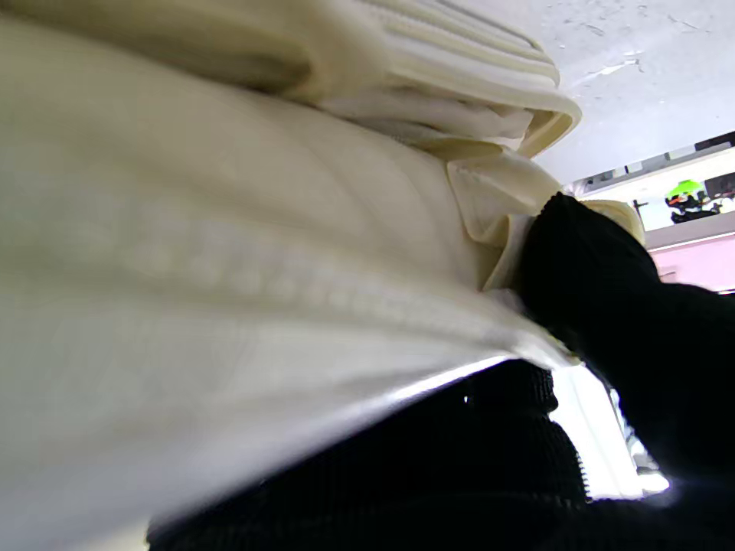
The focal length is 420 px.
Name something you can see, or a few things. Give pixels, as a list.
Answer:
- pouch (159, 230)

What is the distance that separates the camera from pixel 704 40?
28.5cm

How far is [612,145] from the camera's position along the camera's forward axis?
602 mm

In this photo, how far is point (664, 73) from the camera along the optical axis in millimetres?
336

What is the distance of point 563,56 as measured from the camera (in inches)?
10.26

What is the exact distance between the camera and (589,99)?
1.174 feet
